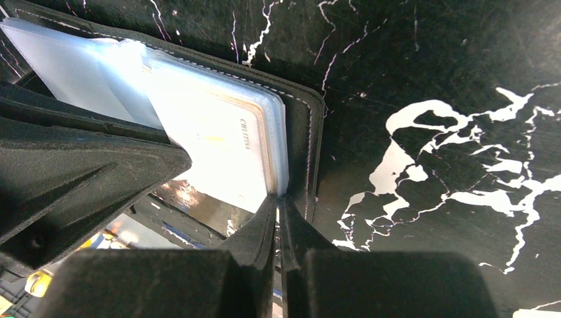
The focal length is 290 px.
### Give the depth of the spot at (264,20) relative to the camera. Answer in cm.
8.5

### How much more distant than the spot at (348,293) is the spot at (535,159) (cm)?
4.7

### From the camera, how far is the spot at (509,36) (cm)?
6.1

